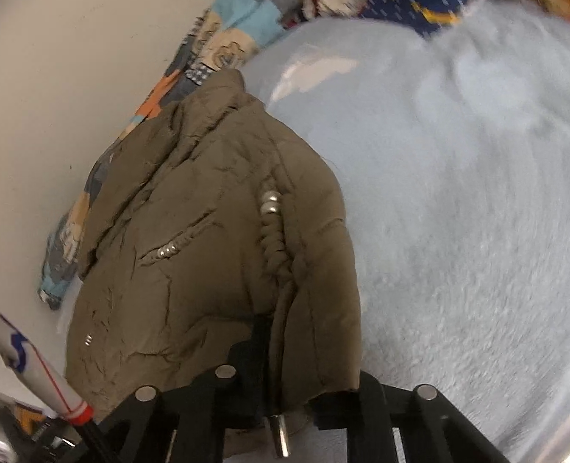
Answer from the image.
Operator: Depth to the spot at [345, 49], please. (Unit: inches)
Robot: 12.3in.
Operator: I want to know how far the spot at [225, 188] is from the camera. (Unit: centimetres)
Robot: 20.8cm.
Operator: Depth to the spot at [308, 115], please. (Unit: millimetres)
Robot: 252mm.
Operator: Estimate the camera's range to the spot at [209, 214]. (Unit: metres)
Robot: 0.205m.
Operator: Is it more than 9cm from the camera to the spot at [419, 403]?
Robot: No.
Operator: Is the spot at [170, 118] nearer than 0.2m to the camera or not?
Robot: No.
